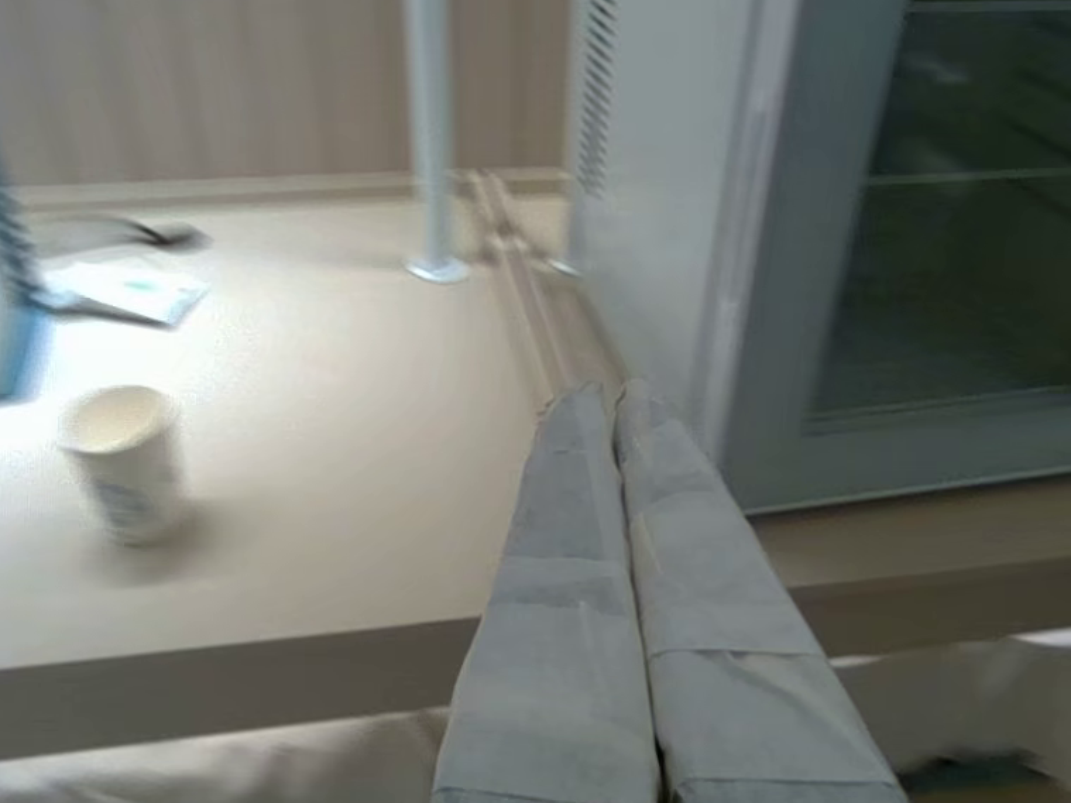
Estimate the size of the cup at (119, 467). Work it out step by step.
Real size ≈ 10.6 cm
Opposite edges: (114, 387), (124, 544)
Size in pixels = √((124 − 114)² + (544 − 387)²) = 157 px
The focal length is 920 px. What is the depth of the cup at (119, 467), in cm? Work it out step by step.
Distance = focal length × real size / size in pixels = 920 × 10.6 / 157 = 62.1 cm
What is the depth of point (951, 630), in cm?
69.1
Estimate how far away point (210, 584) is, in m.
0.606
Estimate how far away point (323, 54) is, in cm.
101.8
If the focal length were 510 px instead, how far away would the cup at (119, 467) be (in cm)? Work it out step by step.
Distance = focal length × real size / size in pixels = 510 × 10.6 / 157 = 34.4 cm
